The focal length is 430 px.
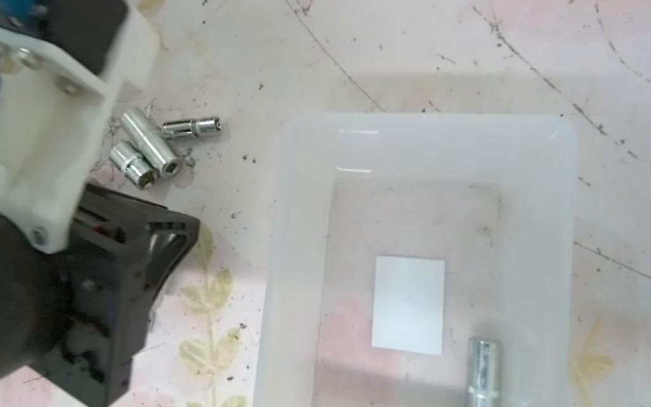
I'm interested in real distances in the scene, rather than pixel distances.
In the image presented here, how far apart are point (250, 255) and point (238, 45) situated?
127 mm

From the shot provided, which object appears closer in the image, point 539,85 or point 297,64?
point 539,85

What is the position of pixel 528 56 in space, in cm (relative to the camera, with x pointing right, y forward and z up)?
(10.7, 24.1, 7.3)

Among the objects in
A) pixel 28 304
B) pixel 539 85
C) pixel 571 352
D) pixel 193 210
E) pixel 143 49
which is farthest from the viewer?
pixel 193 210

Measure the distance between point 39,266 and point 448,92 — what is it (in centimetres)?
21.3

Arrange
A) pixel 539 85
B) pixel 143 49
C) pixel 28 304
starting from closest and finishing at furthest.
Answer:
pixel 28 304, pixel 143 49, pixel 539 85

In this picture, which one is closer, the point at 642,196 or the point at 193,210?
the point at 642,196

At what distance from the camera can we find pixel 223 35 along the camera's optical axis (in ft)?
0.918

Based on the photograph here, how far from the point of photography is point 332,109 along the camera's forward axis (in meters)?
0.257

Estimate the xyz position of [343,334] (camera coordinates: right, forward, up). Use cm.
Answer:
(0.9, 23.5, -6.7)

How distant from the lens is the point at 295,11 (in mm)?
272

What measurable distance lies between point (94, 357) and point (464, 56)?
0.753ft

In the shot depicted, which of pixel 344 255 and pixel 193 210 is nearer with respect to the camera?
pixel 344 255

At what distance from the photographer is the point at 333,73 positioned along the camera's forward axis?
0.261m

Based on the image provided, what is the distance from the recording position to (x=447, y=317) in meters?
0.226

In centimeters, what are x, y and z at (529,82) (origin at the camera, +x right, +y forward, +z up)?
(10.6, 23.9, 6.0)

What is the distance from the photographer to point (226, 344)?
0.812ft

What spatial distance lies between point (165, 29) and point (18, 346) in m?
0.223

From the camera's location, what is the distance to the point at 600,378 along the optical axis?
0.695ft

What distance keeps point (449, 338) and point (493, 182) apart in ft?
0.258

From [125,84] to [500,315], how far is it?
19.9 centimetres

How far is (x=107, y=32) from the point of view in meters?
0.146

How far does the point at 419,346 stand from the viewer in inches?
8.88
